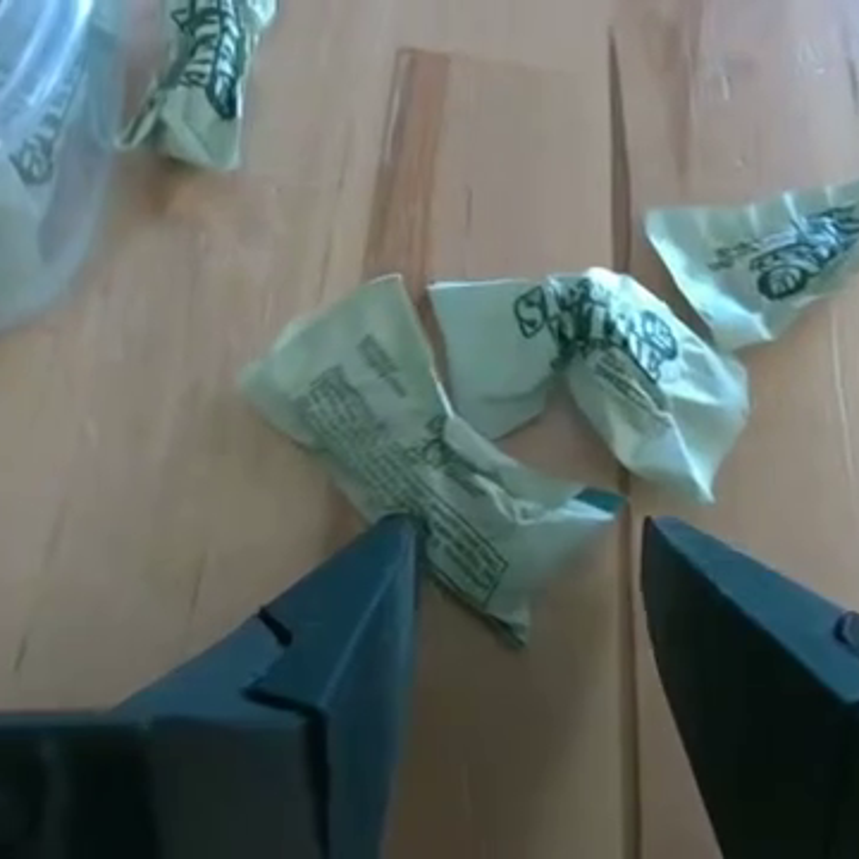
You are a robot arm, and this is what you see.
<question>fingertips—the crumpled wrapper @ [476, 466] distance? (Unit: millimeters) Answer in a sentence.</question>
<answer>Distance from the claw tips to the crumpled wrapper @ [476, 466] is estimated at 16 millimeters.</answer>
